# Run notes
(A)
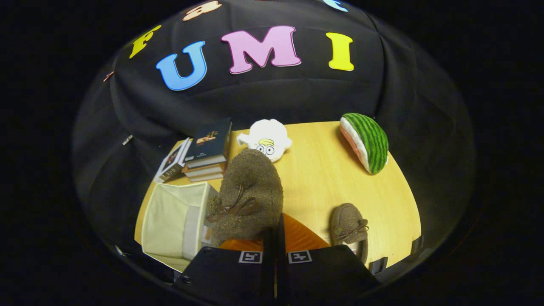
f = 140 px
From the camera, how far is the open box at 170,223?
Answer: 0.286 m
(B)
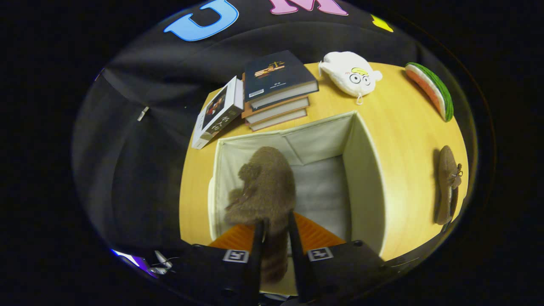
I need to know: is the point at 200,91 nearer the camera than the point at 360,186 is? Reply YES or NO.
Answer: NO
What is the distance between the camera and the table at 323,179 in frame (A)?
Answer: 0.430 m
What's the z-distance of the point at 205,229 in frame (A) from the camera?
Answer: 0.208 m
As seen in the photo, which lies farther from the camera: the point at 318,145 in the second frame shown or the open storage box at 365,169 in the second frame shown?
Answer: the point at 318,145 in the second frame shown
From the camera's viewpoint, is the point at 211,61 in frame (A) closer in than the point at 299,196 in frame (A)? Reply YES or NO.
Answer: NO
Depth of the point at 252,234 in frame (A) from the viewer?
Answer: 0.094 m
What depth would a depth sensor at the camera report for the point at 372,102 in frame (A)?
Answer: 0.720 m
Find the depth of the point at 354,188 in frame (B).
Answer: 0.202 m
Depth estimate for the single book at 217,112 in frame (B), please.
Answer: 0.370 m
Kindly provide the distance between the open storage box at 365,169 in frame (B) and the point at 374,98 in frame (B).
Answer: 0.330 m
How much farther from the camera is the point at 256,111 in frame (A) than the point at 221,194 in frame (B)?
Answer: 0.569 m
